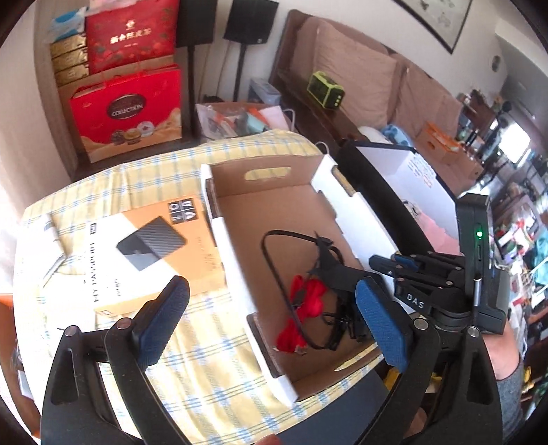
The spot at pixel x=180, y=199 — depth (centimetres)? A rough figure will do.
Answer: Roughly 23 cm
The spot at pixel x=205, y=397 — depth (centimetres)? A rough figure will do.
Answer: Roughly 15 cm
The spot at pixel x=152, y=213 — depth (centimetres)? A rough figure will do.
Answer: Roughly 21 cm
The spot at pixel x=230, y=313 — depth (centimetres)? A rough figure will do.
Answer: Roughly 21 cm
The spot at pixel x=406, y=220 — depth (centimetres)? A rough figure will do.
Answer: Roughly 32 cm
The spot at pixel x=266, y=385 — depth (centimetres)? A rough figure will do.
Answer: Roughly 17 cm
